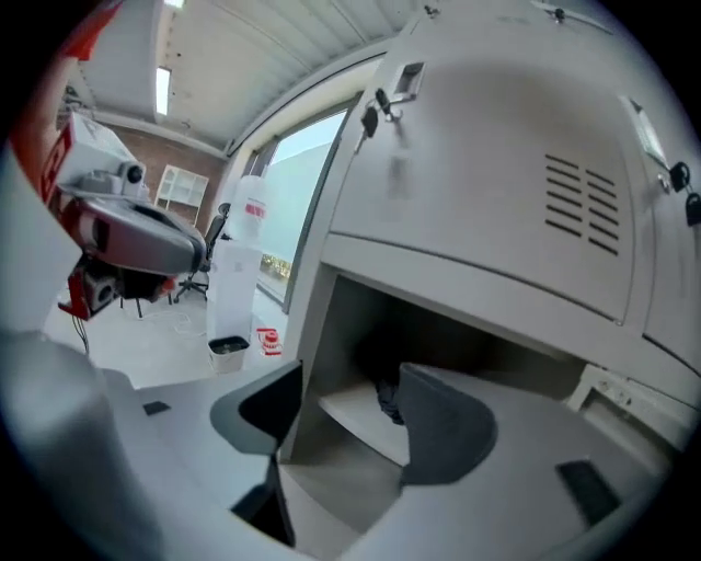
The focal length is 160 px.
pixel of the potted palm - potted palm not visible
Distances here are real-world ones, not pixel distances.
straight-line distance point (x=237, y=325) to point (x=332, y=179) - 131.5 cm
